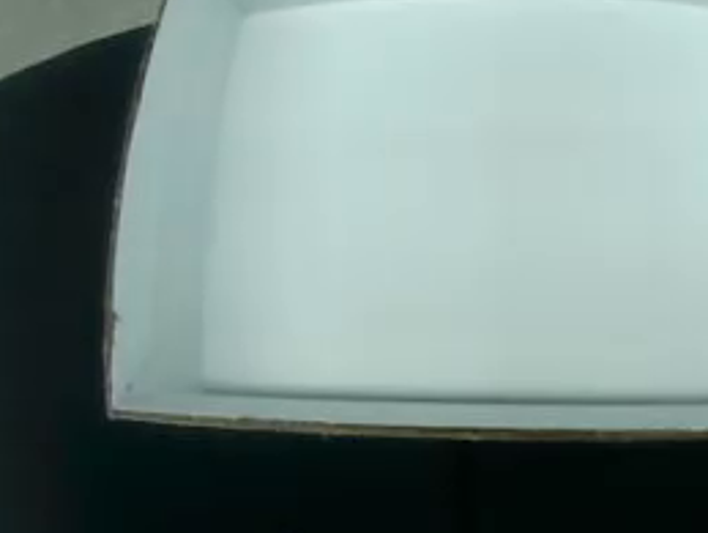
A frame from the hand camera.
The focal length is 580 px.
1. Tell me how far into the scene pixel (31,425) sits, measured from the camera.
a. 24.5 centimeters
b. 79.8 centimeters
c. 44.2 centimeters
c.
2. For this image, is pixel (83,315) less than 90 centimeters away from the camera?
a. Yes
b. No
a.
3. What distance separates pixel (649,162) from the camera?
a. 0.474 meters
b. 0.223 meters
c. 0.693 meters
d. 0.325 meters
d.
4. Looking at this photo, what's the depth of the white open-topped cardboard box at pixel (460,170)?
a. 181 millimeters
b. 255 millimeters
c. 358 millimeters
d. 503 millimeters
c.
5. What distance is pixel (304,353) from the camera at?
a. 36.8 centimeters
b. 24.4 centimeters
a.
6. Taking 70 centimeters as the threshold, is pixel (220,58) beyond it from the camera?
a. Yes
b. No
b.
